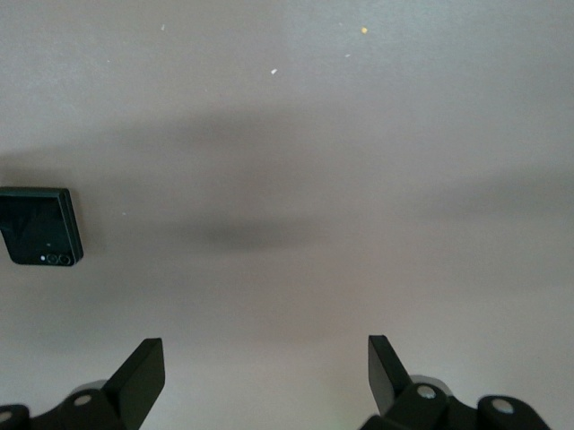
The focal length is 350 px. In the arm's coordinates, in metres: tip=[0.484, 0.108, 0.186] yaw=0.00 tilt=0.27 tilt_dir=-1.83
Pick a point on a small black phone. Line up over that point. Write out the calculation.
Small black phone: pixel (39, 227)
Where the gripper would land: (289, 205)
Error right in the image ≈ -0.256 m
Error up in the image ≈ -0.023 m
Image right, in the arm's axes = (cos(yaw), sin(yaw)) = (cos(0.00), sin(0.00)) = (1.000, 0.000)
Image up, in the arm's axes = (-sin(yaw), cos(yaw)) = (0.000, 1.000)
Move = error right × image right + error up × image up = -0.256 × (1.000, 0.000) + (-0.023) × (0.000, 1.000) = (-0.256, -0.023) m
New position = tip + move = (0.484, 0.108) + (-0.256, -0.023) = (0.228, 0.085) m
Length of the move = √((-0.256)² + (-0.023)²) = 0.257 m
Lined up before moving (within 0.02 m)? 0.257 ≥ 0.02, so no
